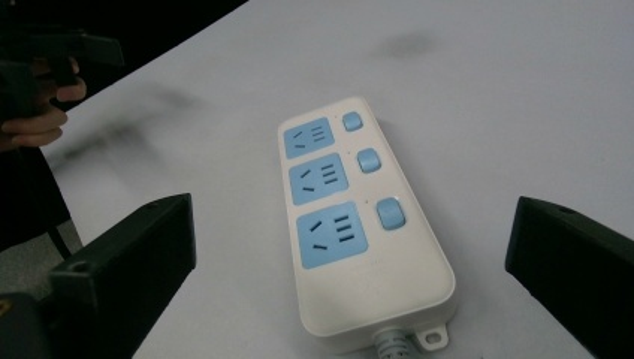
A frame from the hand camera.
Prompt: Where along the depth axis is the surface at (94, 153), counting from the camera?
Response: Approx. 38.6 cm.

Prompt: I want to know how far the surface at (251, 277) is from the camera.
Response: Approx. 20.3 cm.

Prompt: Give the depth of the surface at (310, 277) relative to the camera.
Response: Approx. 15.7 cm.

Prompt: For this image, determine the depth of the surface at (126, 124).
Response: Approx. 41.6 cm.

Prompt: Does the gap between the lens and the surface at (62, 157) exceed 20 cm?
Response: Yes.

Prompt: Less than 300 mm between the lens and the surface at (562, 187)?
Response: Yes.

